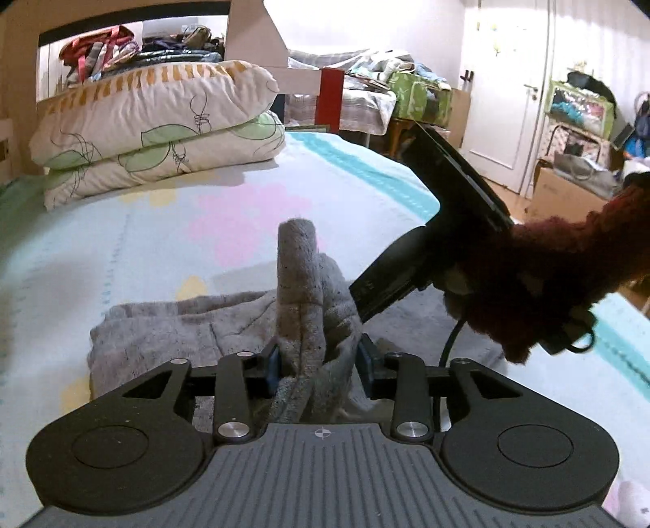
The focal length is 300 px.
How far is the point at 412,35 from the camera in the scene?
1.869m

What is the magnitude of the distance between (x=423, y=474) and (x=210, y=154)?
0.722 metres

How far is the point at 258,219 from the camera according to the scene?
0.472 m

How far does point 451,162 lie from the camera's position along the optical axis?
6.56 inches

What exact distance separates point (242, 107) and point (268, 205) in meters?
0.280

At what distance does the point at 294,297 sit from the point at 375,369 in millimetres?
48

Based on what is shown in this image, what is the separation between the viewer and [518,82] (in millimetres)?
1727

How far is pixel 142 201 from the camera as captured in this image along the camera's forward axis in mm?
512

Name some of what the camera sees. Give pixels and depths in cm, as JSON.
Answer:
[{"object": "white door", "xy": [504, 102], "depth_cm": 193.1}, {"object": "pink flower", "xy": [248, 215], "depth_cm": 48.0}, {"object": "big bed", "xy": [122, 252], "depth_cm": 36.4}]

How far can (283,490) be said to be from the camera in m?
0.045

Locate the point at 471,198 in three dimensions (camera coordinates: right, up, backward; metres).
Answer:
(0.094, 0.047, -0.166)

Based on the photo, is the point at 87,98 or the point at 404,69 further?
the point at 404,69

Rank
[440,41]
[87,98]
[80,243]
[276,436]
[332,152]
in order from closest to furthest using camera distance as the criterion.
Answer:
[276,436], [80,243], [87,98], [332,152], [440,41]

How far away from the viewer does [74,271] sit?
31.3 cm

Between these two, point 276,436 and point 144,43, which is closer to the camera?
point 276,436

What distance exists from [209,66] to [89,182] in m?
0.405

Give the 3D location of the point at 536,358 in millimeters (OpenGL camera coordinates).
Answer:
(250, -94, -273)

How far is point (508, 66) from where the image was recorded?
1739 millimetres
